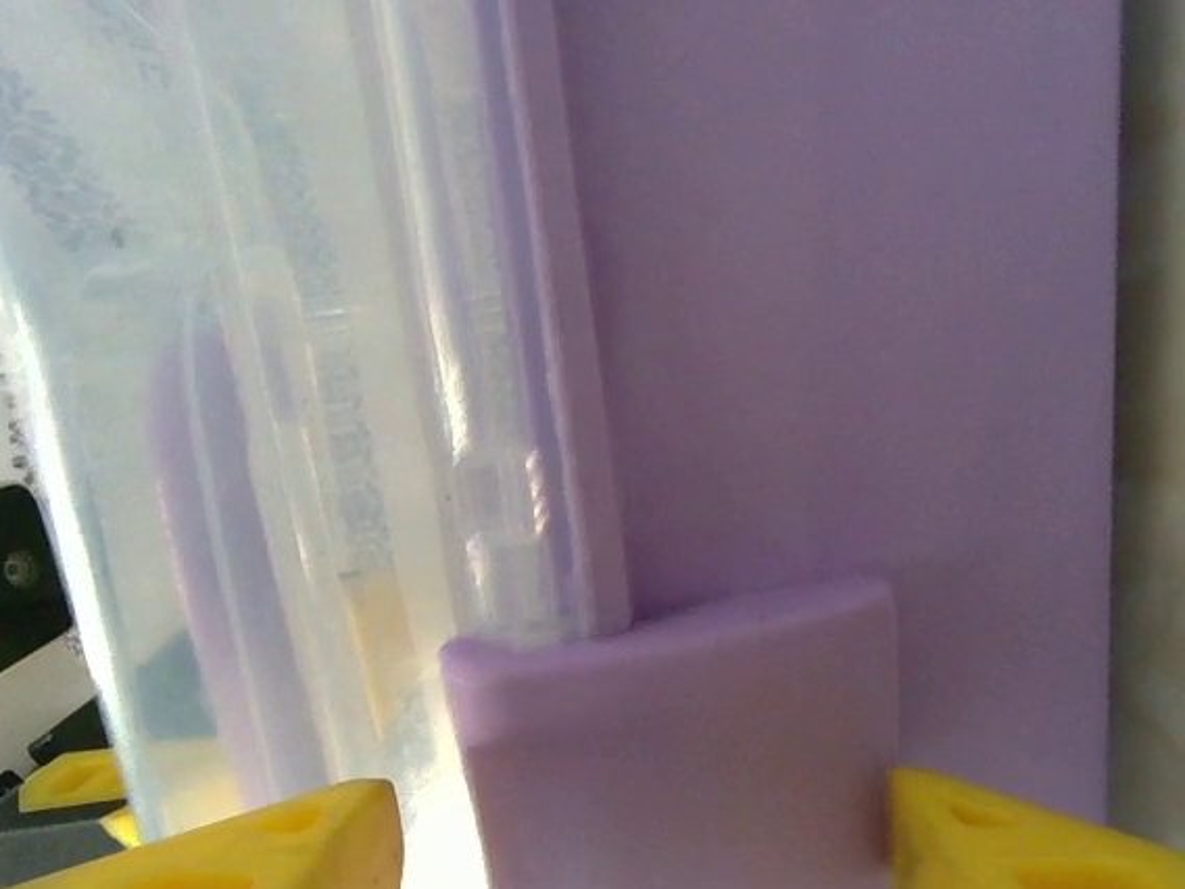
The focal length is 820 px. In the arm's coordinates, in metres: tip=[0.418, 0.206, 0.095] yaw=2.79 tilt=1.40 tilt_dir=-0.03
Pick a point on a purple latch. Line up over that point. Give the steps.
Purple latch: pixel (670, 804)
Where the gripper would land: (989, 752)
Gap right in the image ≈ 0.004 m
Gap up in the image ≈ 0.009 m (measured parallel to the ground, though from here the point appears below the landing spot)
Image right, in the arm's axes = (cos(yaw), sin(yaw)) = (cos(2.79), sin(2.79)) = (-0.939, 0.344)
Image up, in the arm's axes = (-sin(yaw), cos(yaw)) = (-0.344, -0.939)
Move = gap right × image right + gap up × image up = 0.004 × (-0.939, 0.344) + 0.009 × (-0.344, -0.939) = (-0.007, -0.007) m
Goal = tip + move = (0.418, 0.206) + (-0.007, -0.007) = (0.411, 0.199) m
Length of the move = √((-0.007)² + (-0.007)²) = 0.010 m
Lined up before moving (within 0.02 m)? 0.010 < 0.02, so yes
